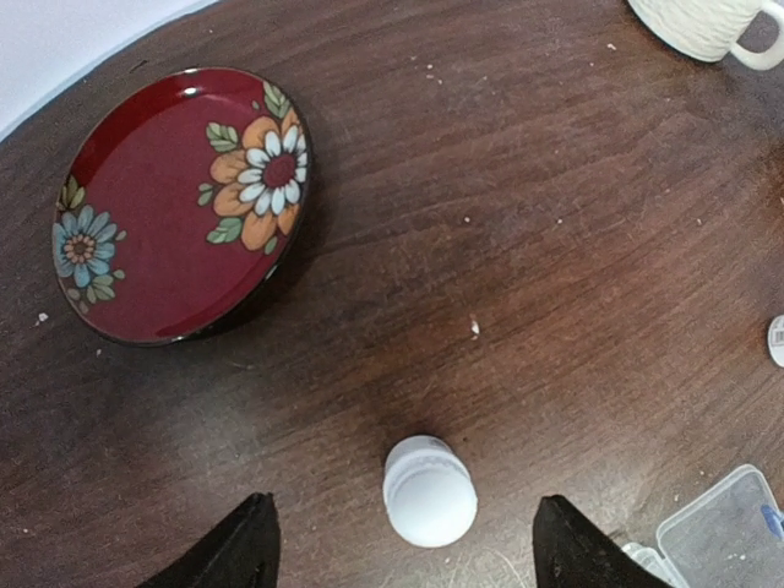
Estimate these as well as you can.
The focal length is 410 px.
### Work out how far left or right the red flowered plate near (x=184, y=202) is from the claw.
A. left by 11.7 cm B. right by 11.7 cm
A

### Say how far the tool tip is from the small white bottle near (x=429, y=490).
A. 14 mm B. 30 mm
B

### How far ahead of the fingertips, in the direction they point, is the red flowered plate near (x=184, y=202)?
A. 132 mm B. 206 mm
A

